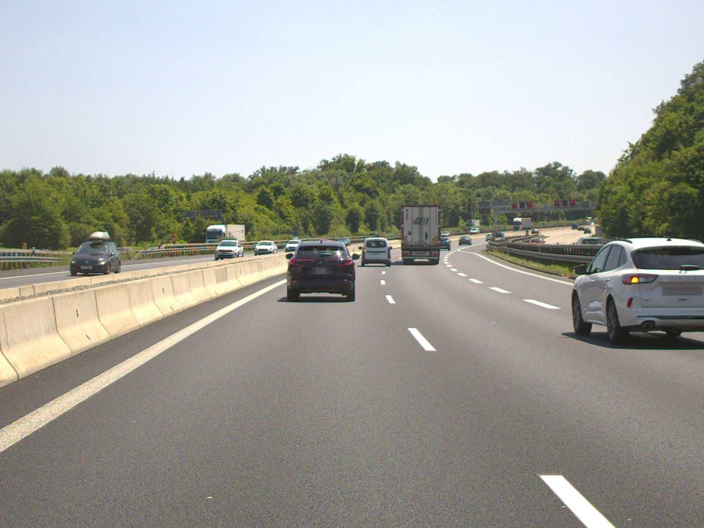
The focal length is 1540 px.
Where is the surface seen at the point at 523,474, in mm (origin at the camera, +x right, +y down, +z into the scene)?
(1131, 1380, 10143)

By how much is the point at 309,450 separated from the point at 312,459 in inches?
22.1

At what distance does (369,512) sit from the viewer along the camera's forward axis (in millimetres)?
8756

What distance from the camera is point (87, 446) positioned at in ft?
37.0

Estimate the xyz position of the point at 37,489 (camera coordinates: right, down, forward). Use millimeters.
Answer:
(-1924, 1367, 9367)

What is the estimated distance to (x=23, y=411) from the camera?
13.6m

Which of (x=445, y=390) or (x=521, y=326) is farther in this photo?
(x=521, y=326)

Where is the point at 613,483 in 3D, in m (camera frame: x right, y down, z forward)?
(1.69, 1.40, 9.92)

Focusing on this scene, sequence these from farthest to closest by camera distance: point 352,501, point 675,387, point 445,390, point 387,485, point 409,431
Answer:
1. point 675,387
2. point 445,390
3. point 409,431
4. point 387,485
5. point 352,501

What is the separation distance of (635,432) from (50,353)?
813 centimetres

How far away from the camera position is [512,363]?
19.7 meters

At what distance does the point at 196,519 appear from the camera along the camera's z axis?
27.4ft

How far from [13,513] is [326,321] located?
20761 millimetres

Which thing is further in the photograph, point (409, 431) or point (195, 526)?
point (409, 431)

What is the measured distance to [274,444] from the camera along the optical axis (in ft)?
37.9

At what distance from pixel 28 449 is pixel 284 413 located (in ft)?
9.99

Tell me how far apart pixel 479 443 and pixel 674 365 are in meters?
8.46

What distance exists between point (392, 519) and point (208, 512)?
1.04m

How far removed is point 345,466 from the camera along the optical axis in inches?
408

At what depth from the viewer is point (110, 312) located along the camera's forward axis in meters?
23.7

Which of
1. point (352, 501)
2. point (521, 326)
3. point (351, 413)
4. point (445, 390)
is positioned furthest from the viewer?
point (521, 326)

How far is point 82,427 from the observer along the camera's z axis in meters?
12.3

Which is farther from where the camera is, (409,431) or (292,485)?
(409,431)
